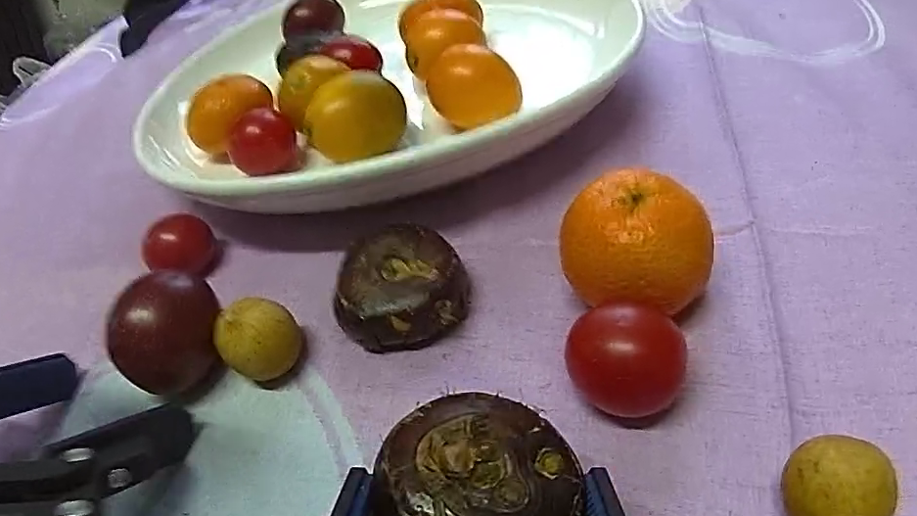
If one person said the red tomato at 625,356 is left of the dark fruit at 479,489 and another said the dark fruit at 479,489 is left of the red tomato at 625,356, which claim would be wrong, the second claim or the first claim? The first claim.
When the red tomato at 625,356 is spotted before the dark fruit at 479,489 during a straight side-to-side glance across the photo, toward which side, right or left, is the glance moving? Left.
